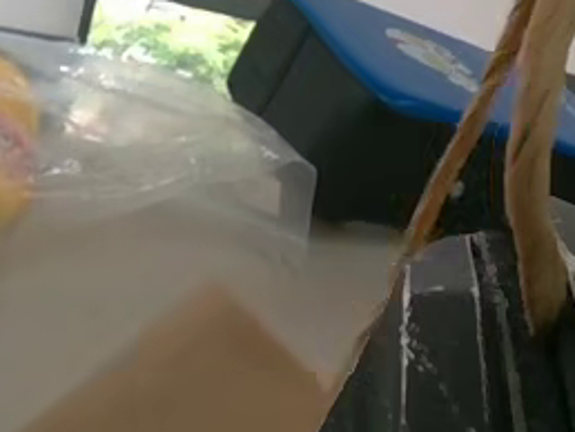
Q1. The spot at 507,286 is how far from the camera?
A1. Approximately 7.0 cm.

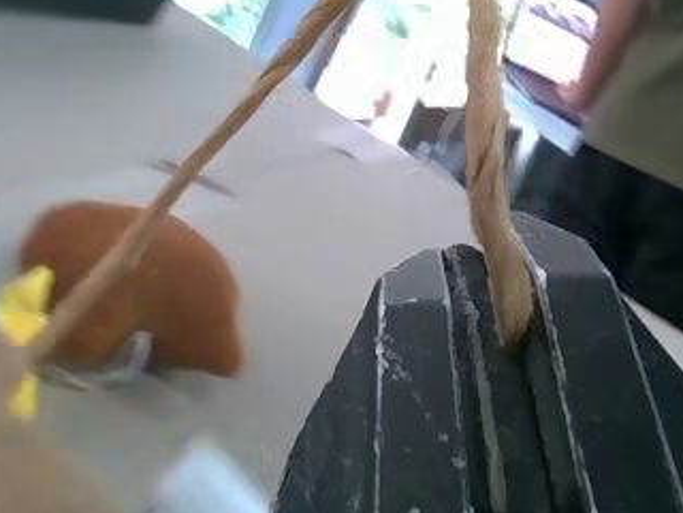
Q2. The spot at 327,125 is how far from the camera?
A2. Approximately 76.7 cm.

